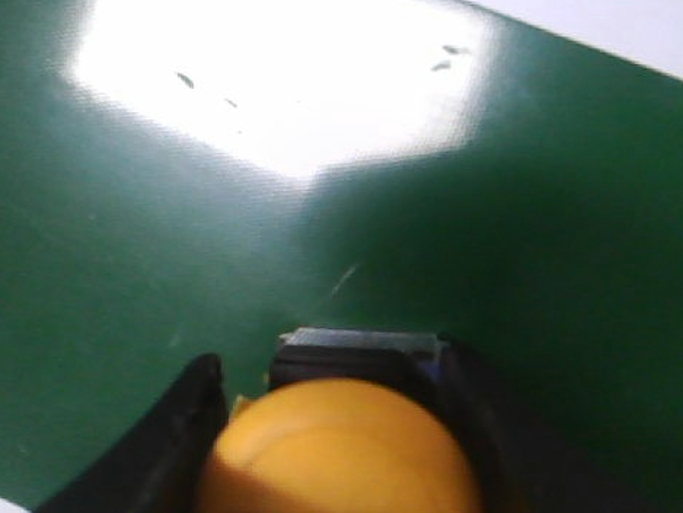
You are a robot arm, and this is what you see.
Which is at less depth: the spot at pixel (69,79) or the spot at pixel (551,500)?
A) the spot at pixel (69,79) B) the spot at pixel (551,500)
B) the spot at pixel (551,500)

Is the spot at pixel (67,488) at a shallower depth than the spot at pixel (258,110)?
A) No B) Yes
B) Yes

Range to the spot at pixel (463,64)?
A) 158mm B) 73mm
A) 158mm

